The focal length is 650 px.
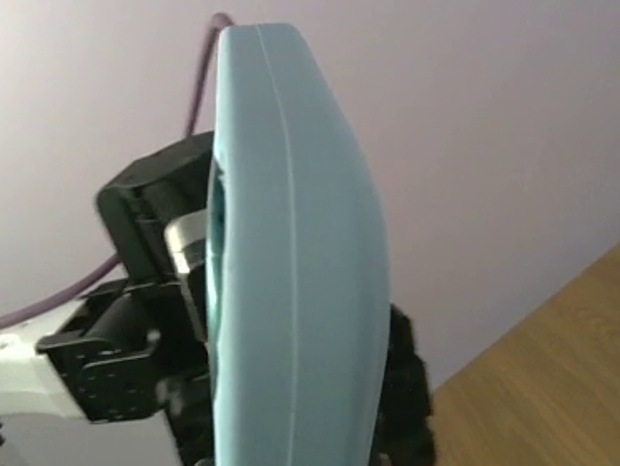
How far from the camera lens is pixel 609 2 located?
0.763 m

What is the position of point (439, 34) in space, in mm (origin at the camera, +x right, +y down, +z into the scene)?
(144, -222, 748)

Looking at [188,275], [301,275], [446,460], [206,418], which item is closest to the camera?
[301,275]

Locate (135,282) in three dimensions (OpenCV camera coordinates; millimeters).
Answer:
(-87, 25, 320)

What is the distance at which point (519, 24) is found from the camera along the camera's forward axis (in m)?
0.757

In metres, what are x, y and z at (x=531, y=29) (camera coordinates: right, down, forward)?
(0.249, -0.229, 0.759)

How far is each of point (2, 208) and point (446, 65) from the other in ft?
1.742

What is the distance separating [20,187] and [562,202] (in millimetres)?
640

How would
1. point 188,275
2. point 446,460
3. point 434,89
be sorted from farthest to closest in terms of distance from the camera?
point 434,89 > point 446,460 > point 188,275

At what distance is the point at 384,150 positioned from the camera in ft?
2.522

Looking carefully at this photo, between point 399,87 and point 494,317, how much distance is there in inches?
12.16

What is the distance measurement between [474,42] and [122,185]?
0.566 meters

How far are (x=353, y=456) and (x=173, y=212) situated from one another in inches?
9.23

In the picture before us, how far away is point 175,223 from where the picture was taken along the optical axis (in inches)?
8.21

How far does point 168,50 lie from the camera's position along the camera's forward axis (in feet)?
2.338

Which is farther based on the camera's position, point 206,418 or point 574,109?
point 574,109

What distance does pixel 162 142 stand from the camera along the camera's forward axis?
73.3cm

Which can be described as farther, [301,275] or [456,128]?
[456,128]

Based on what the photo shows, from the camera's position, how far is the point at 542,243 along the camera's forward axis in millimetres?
815

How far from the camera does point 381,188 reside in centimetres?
77.8

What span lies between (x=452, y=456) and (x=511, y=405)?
7.9 cm

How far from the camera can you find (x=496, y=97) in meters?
0.772

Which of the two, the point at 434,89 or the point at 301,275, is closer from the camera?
the point at 301,275
